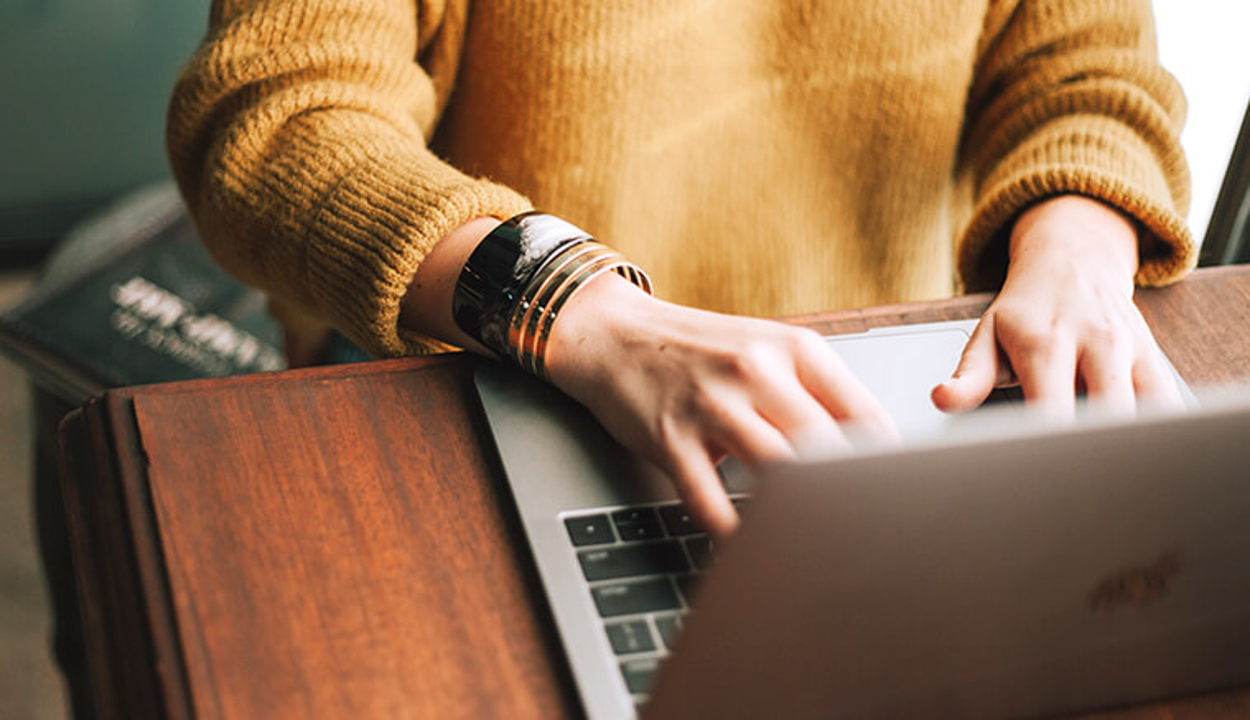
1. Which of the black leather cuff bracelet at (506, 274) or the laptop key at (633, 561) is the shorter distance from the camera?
the laptop key
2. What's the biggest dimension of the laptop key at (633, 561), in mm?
35 millimeters
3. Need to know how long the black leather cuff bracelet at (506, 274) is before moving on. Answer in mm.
57 millimeters
